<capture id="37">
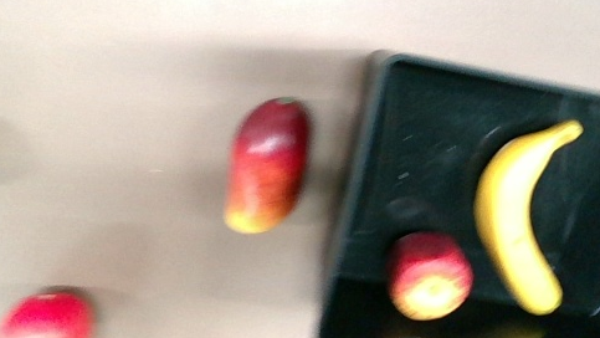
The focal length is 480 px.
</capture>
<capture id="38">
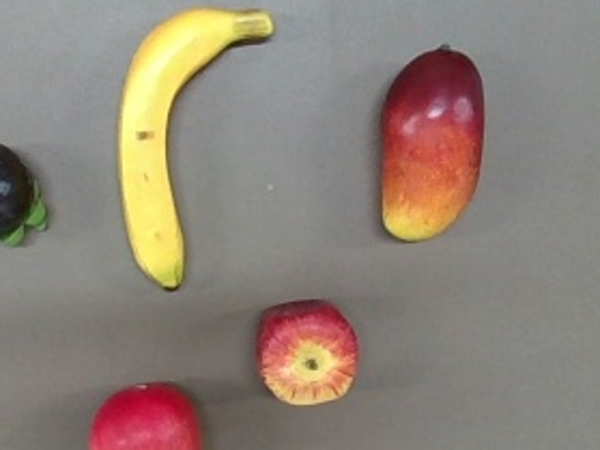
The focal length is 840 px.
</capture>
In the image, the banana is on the left.
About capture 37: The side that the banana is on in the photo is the right.
